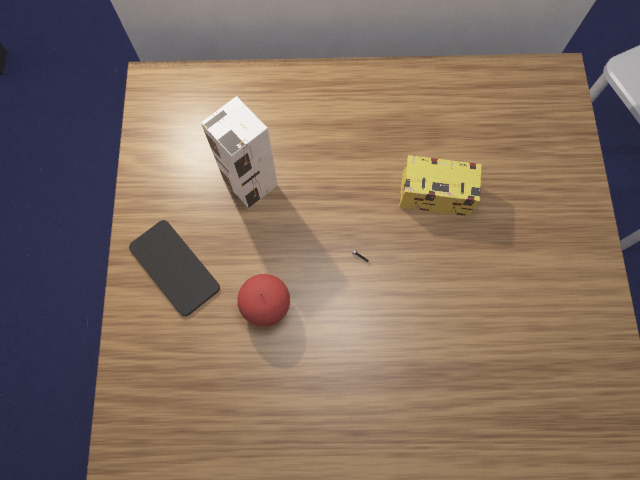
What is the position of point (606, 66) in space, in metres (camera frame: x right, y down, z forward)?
(0.725, -0.439, 1.397)

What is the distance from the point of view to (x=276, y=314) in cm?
83.2

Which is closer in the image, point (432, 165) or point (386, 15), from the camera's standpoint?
point (432, 165)

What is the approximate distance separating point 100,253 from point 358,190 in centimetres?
106.9

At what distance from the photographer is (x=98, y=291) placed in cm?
167.5

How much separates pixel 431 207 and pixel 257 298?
33.3cm

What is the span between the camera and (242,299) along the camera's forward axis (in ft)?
2.734

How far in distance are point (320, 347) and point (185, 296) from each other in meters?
0.233

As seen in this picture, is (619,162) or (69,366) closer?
(69,366)

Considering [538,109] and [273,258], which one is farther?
[538,109]

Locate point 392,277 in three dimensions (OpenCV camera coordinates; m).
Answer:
(0.120, 0.062, 0.911)

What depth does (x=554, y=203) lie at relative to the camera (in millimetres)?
952

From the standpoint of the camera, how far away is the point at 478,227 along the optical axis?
938 mm

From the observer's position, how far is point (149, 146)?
38.84 inches

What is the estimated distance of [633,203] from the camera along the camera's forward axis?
1766 millimetres

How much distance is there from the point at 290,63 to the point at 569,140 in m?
0.529

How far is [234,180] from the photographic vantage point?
0.875 m
